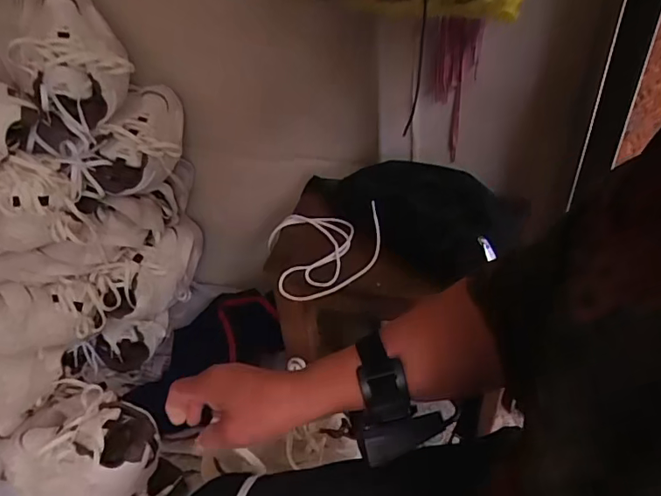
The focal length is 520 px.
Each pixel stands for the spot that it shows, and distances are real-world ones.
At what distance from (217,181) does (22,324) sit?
42.8 centimetres

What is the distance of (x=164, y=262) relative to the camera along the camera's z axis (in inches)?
36.22

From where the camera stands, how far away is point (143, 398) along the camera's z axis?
0.964 m

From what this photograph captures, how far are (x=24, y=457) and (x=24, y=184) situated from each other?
1.245ft

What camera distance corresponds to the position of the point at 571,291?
0.822 ft

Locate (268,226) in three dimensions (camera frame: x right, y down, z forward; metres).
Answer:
(-0.130, -0.045, 1.089)

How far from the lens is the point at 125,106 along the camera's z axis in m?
0.866

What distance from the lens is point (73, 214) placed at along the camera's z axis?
0.786m

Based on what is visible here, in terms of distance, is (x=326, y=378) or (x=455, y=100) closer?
(x=326, y=378)

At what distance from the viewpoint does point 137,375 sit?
39.76 inches

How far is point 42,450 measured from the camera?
2.263 feet

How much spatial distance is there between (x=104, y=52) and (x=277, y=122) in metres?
0.336

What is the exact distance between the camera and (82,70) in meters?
0.763

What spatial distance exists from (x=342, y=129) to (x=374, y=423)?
0.734 metres

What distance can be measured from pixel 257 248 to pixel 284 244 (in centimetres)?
45.7

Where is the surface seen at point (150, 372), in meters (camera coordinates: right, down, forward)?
(-0.371, 0.257, 1.064)

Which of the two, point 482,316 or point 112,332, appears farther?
point 112,332

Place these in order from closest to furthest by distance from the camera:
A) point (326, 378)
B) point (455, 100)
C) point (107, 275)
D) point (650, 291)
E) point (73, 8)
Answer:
point (650, 291), point (326, 378), point (455, 100), point (73, 8), point (107, 275)

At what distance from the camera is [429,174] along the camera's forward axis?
67.2cm

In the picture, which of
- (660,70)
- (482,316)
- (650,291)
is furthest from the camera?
(660,70)

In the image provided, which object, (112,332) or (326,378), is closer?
(326,378)

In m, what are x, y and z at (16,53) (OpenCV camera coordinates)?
(-0.449, -0.278, 0.735)

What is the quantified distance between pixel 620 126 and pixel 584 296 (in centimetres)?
40.8
